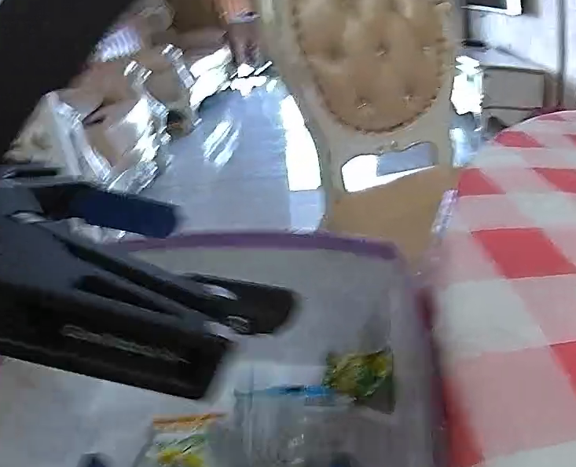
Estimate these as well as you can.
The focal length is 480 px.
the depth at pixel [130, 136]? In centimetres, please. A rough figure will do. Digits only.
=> 220
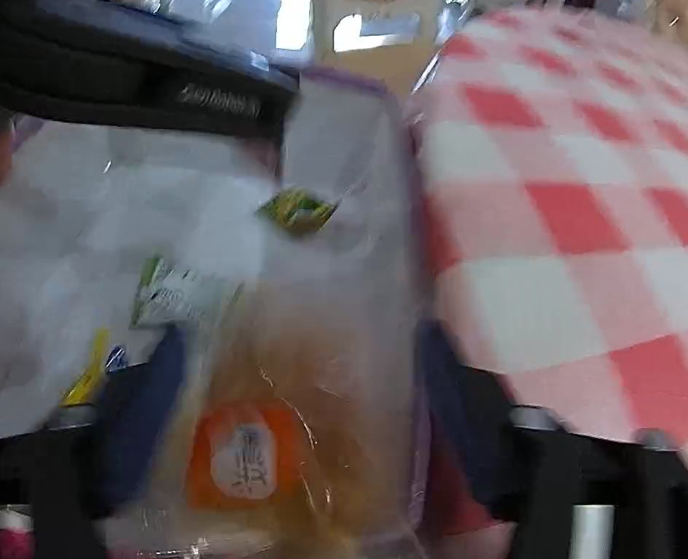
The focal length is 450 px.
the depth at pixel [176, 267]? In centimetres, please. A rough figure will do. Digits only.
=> 32
